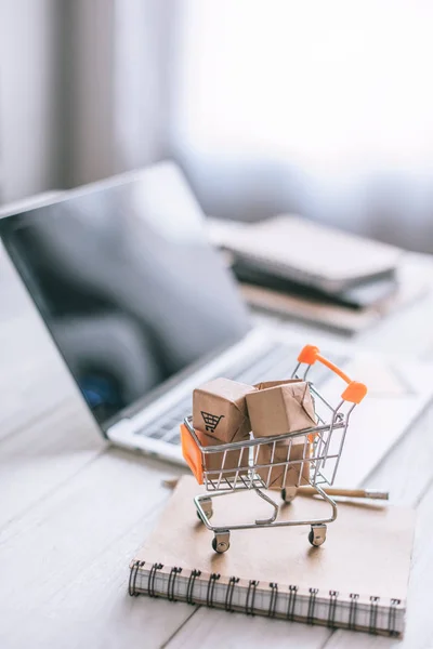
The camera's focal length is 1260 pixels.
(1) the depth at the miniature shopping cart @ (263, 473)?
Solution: 85.0 cm
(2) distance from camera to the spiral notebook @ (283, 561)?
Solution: 85.8 cm
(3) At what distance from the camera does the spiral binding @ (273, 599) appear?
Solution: 82.7 cm
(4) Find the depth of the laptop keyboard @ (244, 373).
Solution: 117.7 cm
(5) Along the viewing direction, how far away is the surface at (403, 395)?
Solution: 115.4 cm
